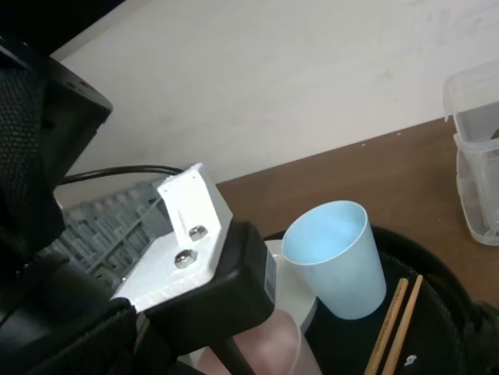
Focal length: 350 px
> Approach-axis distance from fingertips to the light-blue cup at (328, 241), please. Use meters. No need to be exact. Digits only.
0.20
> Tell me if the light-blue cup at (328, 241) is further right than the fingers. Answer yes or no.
yes
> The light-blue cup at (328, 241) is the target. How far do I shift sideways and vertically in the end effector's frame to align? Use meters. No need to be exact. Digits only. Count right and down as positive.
0.03, 0.11
